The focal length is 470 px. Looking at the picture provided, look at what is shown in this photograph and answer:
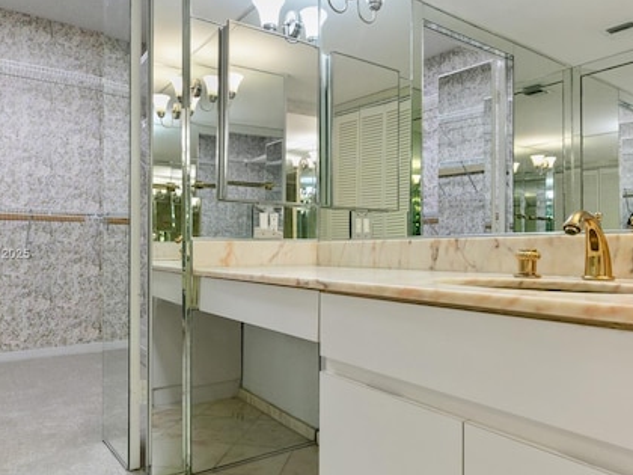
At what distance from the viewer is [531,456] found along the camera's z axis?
2.11ft

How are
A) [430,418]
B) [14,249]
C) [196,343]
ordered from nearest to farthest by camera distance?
[430,418], [196,343], [14,249]

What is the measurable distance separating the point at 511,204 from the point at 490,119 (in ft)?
0.94

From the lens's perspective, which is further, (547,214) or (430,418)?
(547,214)

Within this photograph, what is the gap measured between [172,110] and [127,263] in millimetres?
602

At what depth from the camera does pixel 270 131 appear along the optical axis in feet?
6.90

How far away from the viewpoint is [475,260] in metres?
1.41

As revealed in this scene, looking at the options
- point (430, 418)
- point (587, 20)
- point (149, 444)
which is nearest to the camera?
point (430, 418)

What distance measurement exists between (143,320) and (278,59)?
4.11 feet

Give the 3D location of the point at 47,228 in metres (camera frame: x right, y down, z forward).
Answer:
(-2.10, -0.07, 3.71)

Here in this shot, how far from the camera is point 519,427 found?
671 mm

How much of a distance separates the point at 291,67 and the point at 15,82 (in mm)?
2653

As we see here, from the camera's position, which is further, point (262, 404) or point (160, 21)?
point (262, 404)

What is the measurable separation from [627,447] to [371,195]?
1.55m

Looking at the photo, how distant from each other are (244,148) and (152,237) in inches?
21.5

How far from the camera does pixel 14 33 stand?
3.67m

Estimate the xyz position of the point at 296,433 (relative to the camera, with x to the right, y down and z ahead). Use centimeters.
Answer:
(-9, 89, 211)

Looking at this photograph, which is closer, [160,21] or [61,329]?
[160,21]

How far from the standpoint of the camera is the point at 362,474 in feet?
3.10

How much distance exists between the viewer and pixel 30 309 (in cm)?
359

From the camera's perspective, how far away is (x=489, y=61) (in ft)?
4.81

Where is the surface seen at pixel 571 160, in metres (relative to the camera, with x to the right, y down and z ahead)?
(0.68, -0.20, 1.27)

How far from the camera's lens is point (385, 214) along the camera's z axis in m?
1.95
